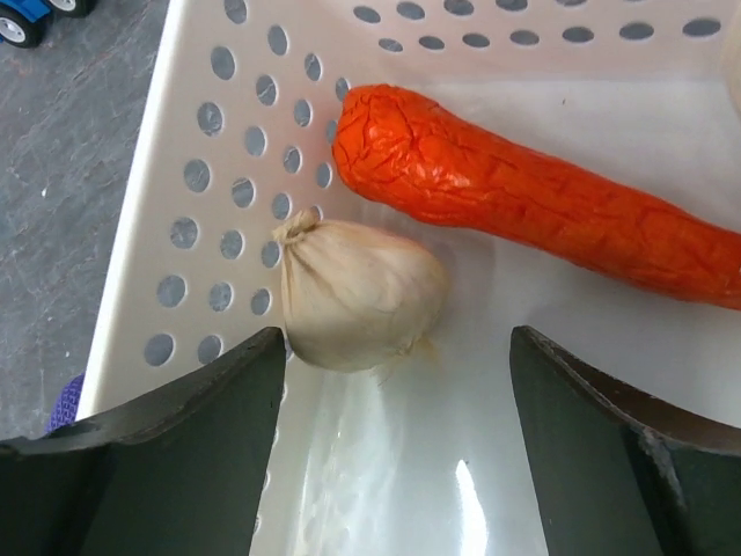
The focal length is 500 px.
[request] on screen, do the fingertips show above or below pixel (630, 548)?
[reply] Above.
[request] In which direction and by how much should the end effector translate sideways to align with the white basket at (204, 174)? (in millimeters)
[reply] 47 mm to the left.
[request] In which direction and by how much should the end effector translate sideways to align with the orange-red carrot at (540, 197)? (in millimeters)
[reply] 37 mm to the right.
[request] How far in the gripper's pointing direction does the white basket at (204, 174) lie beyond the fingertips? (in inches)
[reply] Around 0.6 in.
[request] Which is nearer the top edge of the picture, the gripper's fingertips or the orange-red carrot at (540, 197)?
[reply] The orange-red carrot at (540, 197).
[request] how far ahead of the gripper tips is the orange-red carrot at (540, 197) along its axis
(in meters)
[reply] Around 0.016 m.
